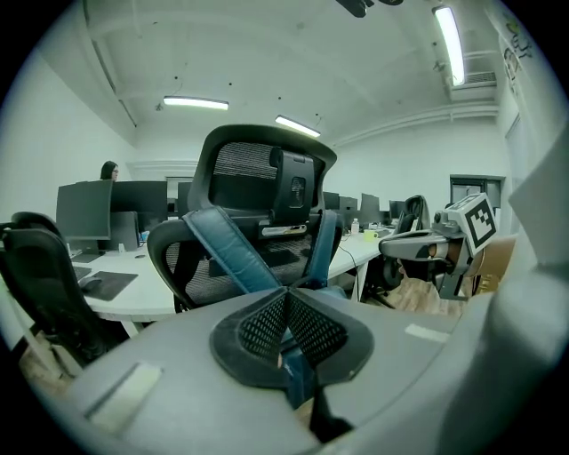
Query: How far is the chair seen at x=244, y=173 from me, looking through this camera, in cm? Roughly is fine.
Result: 23 cm.
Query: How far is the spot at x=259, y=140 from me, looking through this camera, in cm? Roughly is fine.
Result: 20 cm.
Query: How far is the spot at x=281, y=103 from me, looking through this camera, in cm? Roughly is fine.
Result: 222 cm.
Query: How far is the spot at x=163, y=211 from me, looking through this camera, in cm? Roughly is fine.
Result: 78 cm.
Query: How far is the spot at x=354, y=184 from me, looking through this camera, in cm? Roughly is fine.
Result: 289 cm.
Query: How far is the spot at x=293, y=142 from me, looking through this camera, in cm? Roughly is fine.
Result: 21 cm.
